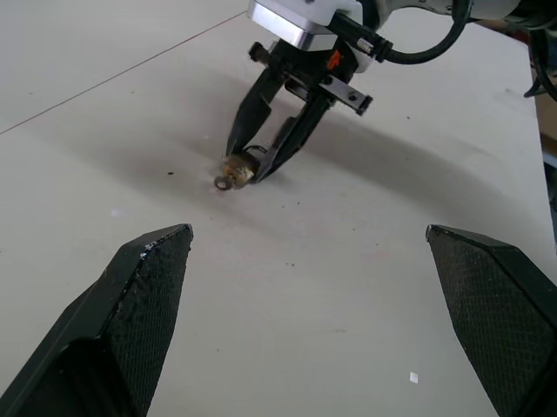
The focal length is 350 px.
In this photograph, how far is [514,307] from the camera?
65mm

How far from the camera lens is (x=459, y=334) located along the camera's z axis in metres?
0.084

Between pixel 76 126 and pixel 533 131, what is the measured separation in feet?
1.544

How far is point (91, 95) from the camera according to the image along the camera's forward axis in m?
0.259

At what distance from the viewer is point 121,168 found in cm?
22.2

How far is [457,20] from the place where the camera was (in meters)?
0.203

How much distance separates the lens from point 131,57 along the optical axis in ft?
0.987

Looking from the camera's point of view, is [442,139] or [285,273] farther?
[442,139]

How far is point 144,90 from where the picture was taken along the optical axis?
275 millimetres

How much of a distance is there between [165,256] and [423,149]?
0.965ft

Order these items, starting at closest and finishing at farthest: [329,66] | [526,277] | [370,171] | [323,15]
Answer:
[526,277]
[323,15]
[329,66]
[370,171]

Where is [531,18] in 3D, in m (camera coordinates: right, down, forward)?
(0.170, -0.131, 0.228)

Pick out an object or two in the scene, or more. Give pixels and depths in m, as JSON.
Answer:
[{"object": "lock", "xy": [237, 171], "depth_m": 0.233}]

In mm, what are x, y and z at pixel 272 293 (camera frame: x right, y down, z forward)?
(-3, 46, 194)

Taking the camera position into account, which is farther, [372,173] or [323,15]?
[372,173]

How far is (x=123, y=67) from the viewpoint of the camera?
289 millimetres

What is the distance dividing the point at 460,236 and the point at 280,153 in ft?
0.531

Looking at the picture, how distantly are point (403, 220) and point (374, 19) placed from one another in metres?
0.138
